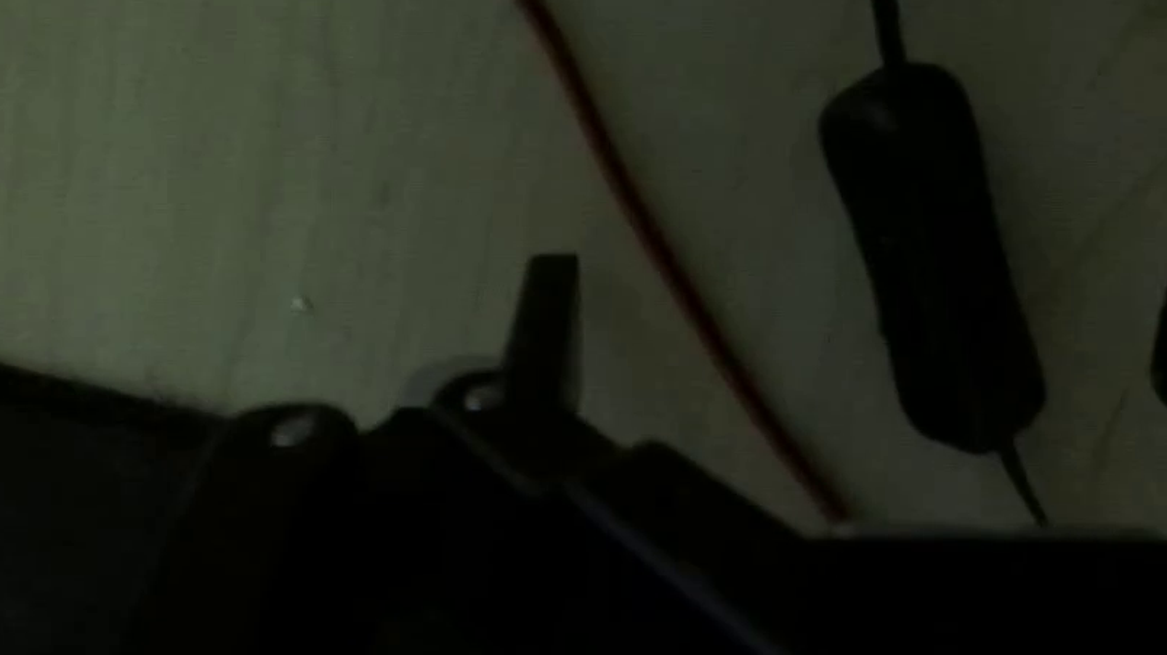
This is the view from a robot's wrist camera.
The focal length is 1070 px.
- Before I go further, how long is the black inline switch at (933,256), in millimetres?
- 61 mm or so.
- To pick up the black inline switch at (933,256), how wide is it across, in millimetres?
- 19 mm or so.
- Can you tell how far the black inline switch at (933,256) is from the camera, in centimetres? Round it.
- About 15 cm from the camera.
